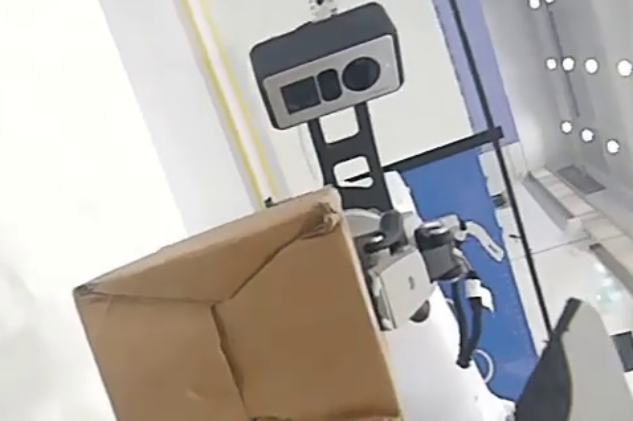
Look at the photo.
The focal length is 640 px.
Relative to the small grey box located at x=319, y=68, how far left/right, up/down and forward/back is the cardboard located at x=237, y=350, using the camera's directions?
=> left by 3.8 centimeters, then down by 11.8 centimeters, then back by 9.2 centimeters
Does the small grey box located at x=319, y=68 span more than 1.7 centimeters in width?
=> yes
